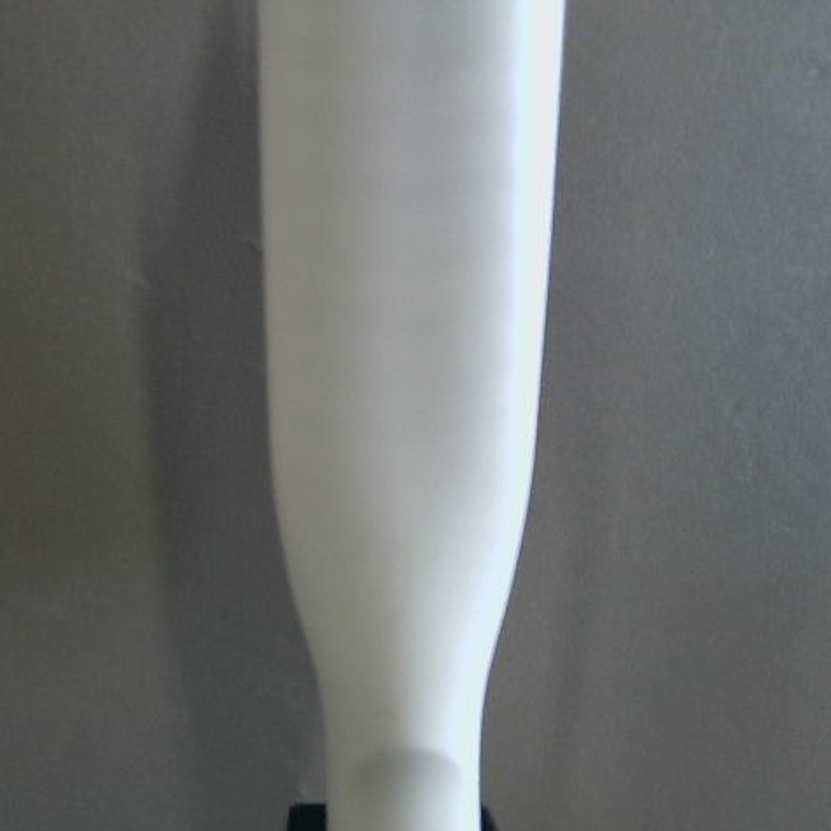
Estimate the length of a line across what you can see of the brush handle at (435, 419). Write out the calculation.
Actual span ~ 4.1 cm
Edges: (270, 419), (534, 419)
Span in the image = 534 - 270 = 264 px
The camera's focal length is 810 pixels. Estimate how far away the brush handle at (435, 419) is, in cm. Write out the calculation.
Distance = focal length * actual span / span in the image = 810 * 4.1 / 264 = 12.6 cm
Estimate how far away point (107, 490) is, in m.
0.196
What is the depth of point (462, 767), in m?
0.118
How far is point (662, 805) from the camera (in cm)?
20.6
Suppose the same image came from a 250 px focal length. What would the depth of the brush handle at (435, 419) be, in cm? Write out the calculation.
Distance = focal length * actual span / span in the image = 250 * 4.1 / 264 = 3.9 cm
